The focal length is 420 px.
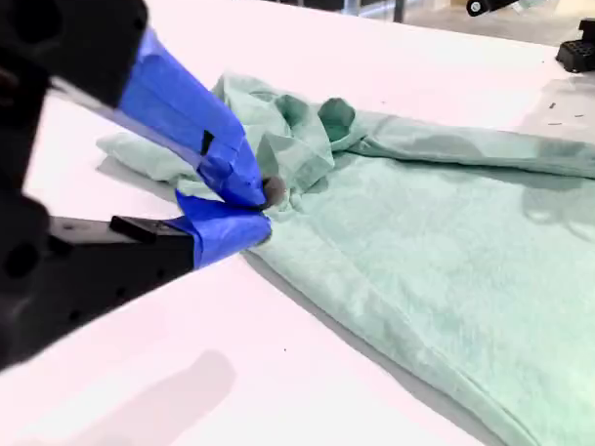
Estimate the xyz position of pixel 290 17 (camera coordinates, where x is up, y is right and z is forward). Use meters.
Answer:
(0.311, -0.009, 0.575)

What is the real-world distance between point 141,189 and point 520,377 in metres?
0.218

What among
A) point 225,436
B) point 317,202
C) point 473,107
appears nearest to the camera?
point 225,436

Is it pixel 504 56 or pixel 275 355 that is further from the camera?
pixel 504 56

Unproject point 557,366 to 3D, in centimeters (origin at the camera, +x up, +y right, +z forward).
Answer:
(-5.8, 9.6, 15.6)

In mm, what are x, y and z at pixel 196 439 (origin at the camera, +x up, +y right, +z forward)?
(-77, -32, 143)

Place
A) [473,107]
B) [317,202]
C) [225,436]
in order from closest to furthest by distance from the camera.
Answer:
[225,436]
[317,202]
[473,107]

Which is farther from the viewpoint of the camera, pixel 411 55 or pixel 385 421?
pixel 411 55

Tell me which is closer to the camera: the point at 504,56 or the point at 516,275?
the point at 516,275

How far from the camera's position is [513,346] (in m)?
0.163

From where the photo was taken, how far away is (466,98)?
36.7 cm

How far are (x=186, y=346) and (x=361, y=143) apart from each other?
181 mm

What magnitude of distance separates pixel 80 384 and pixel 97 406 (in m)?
0.012

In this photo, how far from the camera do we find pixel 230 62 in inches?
17.18

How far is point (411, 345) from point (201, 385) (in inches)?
3.11

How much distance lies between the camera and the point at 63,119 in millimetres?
326

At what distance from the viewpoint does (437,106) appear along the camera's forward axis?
353 millimetres

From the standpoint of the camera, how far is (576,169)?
9.80 inches

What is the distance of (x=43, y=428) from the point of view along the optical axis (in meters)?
0.147

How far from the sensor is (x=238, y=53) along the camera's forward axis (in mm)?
459

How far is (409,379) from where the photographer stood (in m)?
0.154

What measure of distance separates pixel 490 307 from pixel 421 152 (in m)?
0.132

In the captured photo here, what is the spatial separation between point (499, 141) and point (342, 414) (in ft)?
0.726
